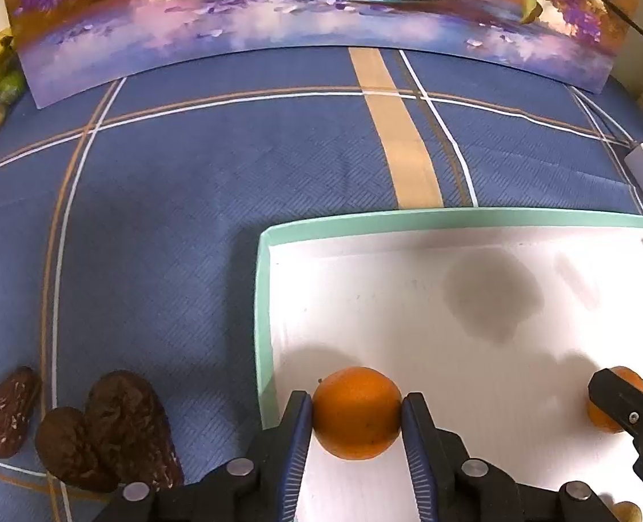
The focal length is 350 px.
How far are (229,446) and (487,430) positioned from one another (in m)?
0.118

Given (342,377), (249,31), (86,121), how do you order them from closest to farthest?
(342,377)
(86,121)
(249,31)

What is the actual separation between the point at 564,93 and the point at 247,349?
1.236 feet

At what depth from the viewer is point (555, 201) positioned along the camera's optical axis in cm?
19.4

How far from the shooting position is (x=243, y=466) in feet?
0.232

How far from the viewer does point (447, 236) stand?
16.4 centimetres

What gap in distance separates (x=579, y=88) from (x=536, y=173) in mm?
213

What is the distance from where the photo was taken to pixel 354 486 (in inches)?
4.89

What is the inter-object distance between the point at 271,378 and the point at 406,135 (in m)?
0.161

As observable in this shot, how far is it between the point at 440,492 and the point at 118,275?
17.1 centimetres

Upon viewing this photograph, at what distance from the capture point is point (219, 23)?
8.80 inches

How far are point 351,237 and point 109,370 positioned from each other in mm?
132

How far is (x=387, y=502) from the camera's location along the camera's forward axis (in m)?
0.121

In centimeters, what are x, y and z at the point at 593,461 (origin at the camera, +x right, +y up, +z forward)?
(14.8, -10.5, 12.4)

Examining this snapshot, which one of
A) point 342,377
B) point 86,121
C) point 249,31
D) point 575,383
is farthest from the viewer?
point 249,31

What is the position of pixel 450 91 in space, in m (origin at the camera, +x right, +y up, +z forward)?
(0.094, 0.134, 0.235)

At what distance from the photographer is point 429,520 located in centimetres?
5.9

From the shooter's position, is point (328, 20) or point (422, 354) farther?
point (328, 20)

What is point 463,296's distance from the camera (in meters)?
0.161

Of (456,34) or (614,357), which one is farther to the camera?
(456,34)

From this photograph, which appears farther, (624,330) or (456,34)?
(456,34)

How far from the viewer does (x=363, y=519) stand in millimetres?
118

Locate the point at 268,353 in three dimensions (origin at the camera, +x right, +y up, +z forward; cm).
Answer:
(-2.0, -3.4, 12.5)
